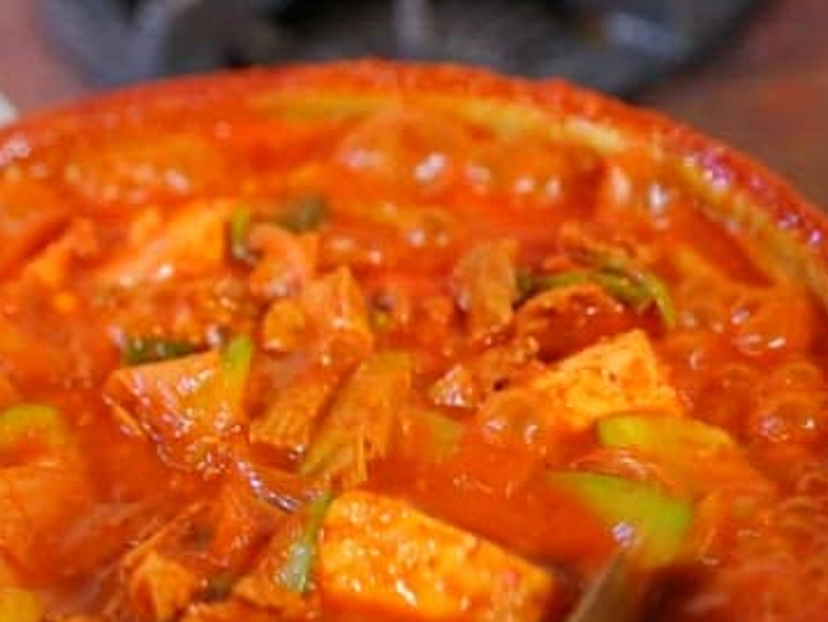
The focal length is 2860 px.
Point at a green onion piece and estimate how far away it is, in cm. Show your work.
Position in the image: (632, 514)
Opposite edges: (553, 472), (685, 544)
Size in pixels = sqrt((685 - 553)**2 + (544 - 472)**2) = 150 px
Physical size ~ 3.3 cm
Depth = focal length * physical size / size in pixels = 2860 * 3.3 / 150 = 62.9 cm
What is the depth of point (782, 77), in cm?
90.0
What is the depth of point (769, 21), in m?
0.93
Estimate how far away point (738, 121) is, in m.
0.88
